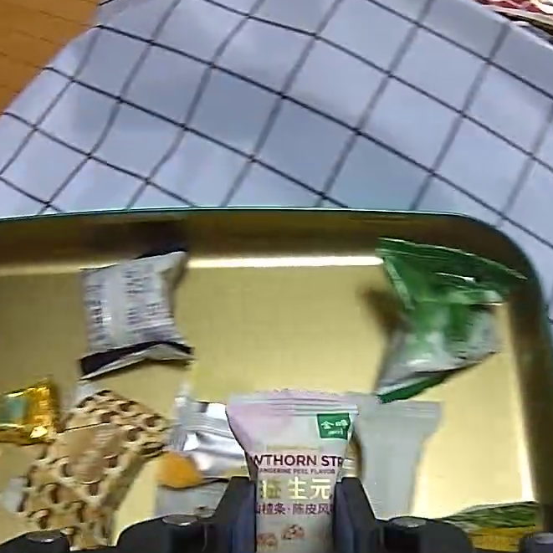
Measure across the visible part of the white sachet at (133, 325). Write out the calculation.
True span: about 4.6 cm
Endpoints: (129, 260), (137, 367)
Span in the image = sqrt((137 - 129)^2 + (367 - 260)^2) = 107 px
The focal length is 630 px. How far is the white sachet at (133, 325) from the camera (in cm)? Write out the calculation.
Distance from the camera = focal length * true span / span in the image = 630 * 4.6 / 107 = 27.1 cm
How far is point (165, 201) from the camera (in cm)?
29.9
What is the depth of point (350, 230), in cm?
27.7
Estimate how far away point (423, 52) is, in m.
0.287
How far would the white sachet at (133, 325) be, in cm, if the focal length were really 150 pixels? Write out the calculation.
Distance from the camera = focal length * true span / span in the image = 150 * 4.6 / 107 = 6.4 cm
